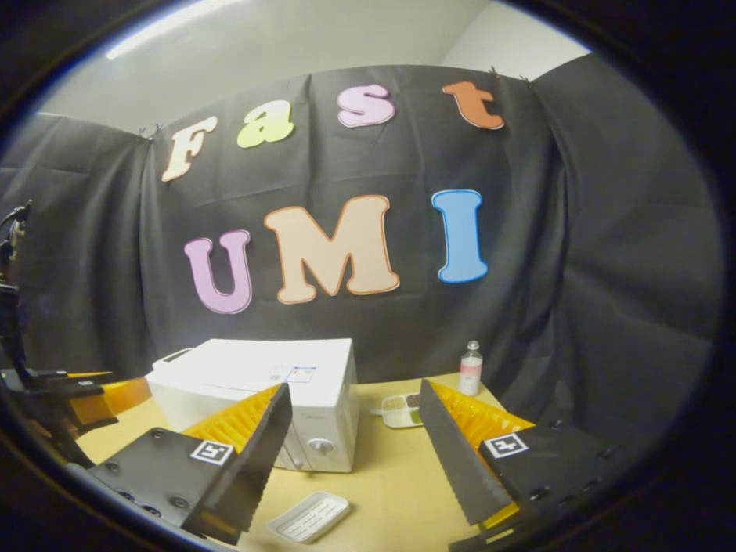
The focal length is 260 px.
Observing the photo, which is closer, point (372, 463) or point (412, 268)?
point (372, 463)

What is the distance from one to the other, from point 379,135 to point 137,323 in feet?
3.924

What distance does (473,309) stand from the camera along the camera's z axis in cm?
74.1

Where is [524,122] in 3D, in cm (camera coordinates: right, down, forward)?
(63.6, -68.8, 65.9)

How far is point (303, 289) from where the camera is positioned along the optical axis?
72.1 centimetres

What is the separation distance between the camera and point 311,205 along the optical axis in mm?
699

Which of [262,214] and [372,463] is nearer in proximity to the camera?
[372,463]

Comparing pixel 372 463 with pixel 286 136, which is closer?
pixel 372 463

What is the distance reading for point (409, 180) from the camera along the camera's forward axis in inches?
27.50

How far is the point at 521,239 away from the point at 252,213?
2.807ft

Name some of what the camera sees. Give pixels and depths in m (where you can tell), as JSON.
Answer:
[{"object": "empty white ribbed tray", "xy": [308, 516]}, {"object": "small bottle", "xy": [470, 367], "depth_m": 0.596}]

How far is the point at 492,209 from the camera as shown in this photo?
711mm

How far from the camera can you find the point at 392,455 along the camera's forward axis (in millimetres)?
421

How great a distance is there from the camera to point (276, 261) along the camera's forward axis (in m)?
0.715

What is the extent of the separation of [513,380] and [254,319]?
0.967 metres

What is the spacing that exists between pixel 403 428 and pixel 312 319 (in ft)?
1.445

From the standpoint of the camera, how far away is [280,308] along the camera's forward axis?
0.727 metres

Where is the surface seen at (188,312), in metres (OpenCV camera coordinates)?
(-0.631, 0.141, 0.715)
